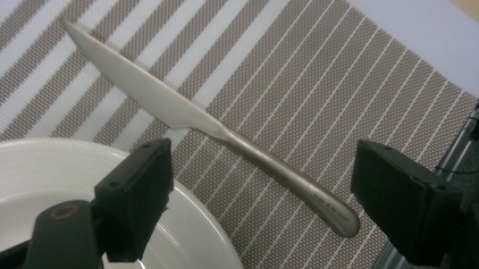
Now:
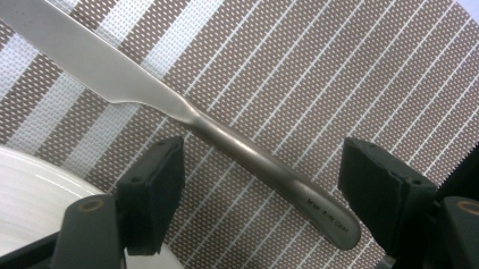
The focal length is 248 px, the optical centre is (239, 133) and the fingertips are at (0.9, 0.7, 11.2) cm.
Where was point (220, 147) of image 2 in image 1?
[246, 156]
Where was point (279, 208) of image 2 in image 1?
[293, 204]
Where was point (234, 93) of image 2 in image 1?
[254, 118]
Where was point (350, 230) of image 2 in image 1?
[350, 220]
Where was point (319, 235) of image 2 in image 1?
[327, 227]
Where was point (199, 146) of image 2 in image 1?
[230, 157]
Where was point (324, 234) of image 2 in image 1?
[330, 226]
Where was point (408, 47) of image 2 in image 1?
[380, 76]
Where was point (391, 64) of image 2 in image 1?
[369, 88]
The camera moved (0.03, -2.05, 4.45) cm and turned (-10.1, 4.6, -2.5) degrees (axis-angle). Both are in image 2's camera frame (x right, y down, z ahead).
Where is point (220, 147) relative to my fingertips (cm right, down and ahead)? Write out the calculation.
Same point in image 1: (246, 156)
Lens distortion: small
Without the rotation = (246, 156) rotated by (10.1, -4.6, 2.5) degrees = (226, 112)
Disparity in y = 112 − 147 = -35 px
Pixels from centre = 112 − 133 = -21 px
Depth = (focal length × move down − pixels from centre × move ahead) ÷ disparity = (248 × (-2.05) − (-21) × 4.45) ÷ (-35) = (-508.4 − (-93.45)) ÷ (-35) = -414.95 ÷ (-35) = 11.9 cm
Right of the camera = (x − centre x) × depth ÷ focal length = (220 − 239) × 11.9 ÷ 248 = -0.9 cm
Down from the camera = (y − centre y) × depth ÷ focal length = (147 − 133) × 11.9 ÷ 248 = 0.7 cm
From the fingertips = (right, down, depth) − fingertips = (-0.9, 0.7, 11.9) − (0.9, 0.7, 11.2) = (-1.8, 0.0, 0.7) cm
If I closed now, would that point be between the fingertips? maybe
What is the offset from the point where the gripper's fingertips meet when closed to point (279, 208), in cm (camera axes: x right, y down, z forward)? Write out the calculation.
Same point in image 1: (293, 204)
Lens distortion: small
Without the rotation = (293, 204) rotated by (10.1, -4.6, 2.5) degrees = (269, 160)
Disparity in y = 160 − 208 = -48 px
Pixels from centre = 160 − 133 = 27 px
Depth = (focal length × move down − pixels from centre × move ahead) ÷ disparity = (248 × (-2.05) − 27 × 4.45) ÷ (-48) = (-508.4 − 120.15) ÷ (-48) = -628.55 ÷ (-48) = 13.1 cm
Right of the camera = (x − centre x) × depth ÷ focal length = (279 − 239) × 13.1 ÷ 248 = 2.1 cm
Down from the camera = (y − centre y) × depth ÷ focal length = (208 − 133) × 13.1 ÷ 248 = 4.0 cm
From the fingertips = (right, down, depth) − fingertips = (2.1, 4.0, 13.1) − (0.9, 0.7, 11.2) = (1.2, 3.3, 1.9) cm
If I closed now, would that point be between the fingertips? no
